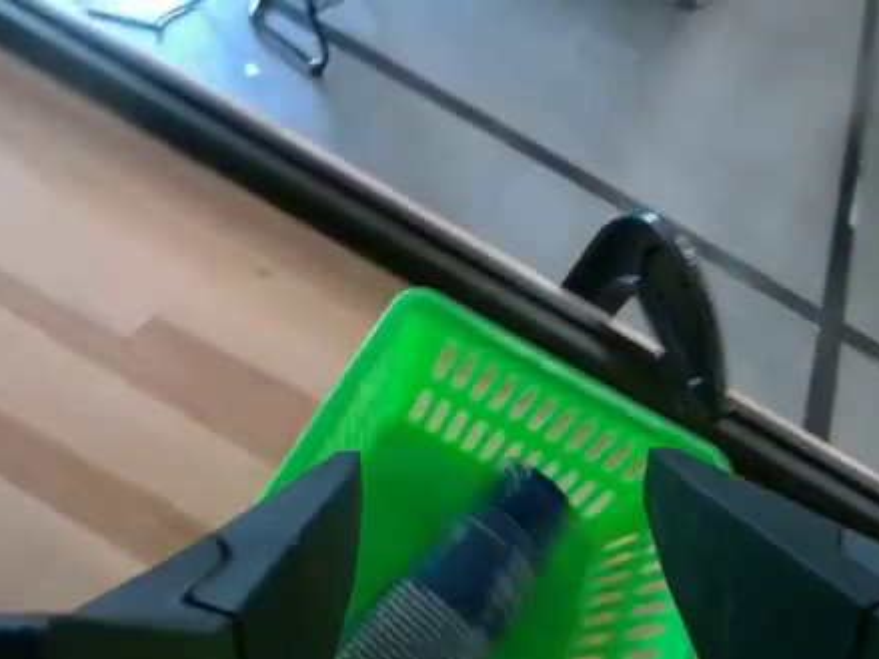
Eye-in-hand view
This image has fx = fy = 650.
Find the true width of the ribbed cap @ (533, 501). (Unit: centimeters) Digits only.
2.3
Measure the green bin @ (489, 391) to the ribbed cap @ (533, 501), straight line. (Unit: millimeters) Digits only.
36
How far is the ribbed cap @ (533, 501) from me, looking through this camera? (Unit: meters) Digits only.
0.197
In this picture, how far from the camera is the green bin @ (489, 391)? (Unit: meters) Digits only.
0.201
